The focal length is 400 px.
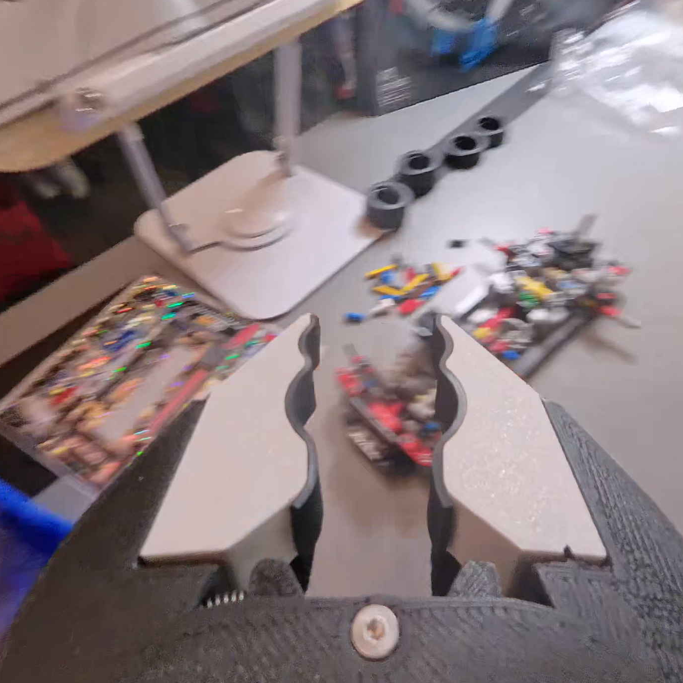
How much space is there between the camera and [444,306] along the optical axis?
315mm

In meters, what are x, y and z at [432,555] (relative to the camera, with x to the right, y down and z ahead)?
(0.052, 0.119, 0.214)

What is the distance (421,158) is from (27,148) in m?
0.309

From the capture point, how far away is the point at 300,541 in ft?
0.246

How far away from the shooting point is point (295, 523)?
70 millimetres

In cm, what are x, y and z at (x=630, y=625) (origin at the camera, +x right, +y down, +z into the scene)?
(3.9, 3.9, 4.9)

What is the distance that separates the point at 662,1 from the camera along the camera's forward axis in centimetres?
44.8

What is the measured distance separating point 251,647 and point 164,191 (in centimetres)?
204.9

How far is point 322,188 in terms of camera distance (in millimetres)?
426

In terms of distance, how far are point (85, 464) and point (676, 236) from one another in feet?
1.593

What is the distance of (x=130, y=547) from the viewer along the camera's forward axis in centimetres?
6.5

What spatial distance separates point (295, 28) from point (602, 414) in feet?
1.097

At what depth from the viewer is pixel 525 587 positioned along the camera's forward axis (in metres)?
0.060

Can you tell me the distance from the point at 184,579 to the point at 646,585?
2.68 inches

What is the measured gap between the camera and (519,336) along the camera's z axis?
0.234 meters

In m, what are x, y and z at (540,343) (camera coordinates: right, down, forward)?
(0.141, 0.001, 0.270)

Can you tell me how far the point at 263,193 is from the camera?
42.6 centimetres
